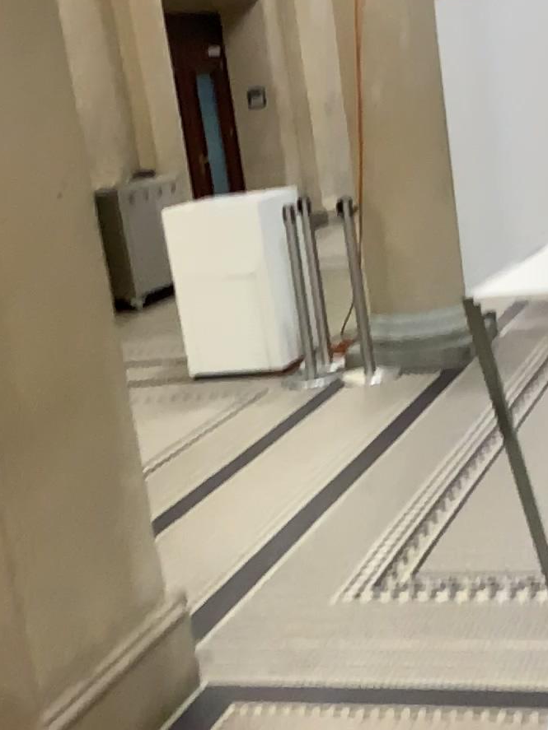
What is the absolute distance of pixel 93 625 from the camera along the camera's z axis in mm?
3139

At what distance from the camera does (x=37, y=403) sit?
3.03 meters

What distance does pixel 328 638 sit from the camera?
374 centimetres

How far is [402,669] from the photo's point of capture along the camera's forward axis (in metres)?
3.46

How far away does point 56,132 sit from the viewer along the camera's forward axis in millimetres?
3178

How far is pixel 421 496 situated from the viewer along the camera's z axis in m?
4.81

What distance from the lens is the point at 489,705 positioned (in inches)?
125
